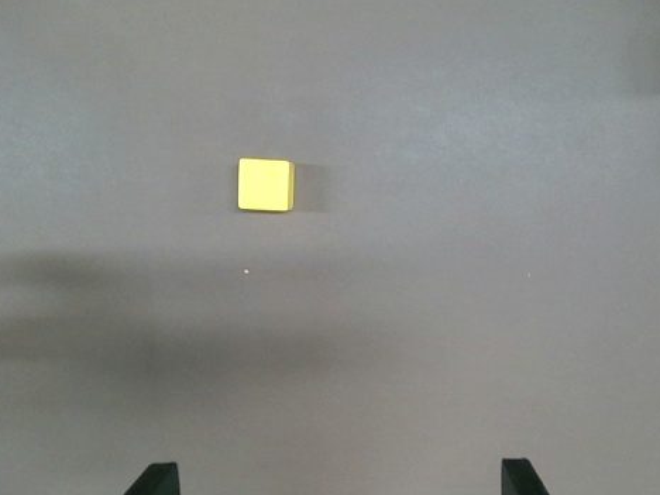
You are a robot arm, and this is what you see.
Lateral offset direction of the small plain yellow cube relative to the TCP: left or right?
left
Please tell me the depth of the small plain yellow cube as seen from the camera. Give it in millimetres. No need to be exact. Number only.
539
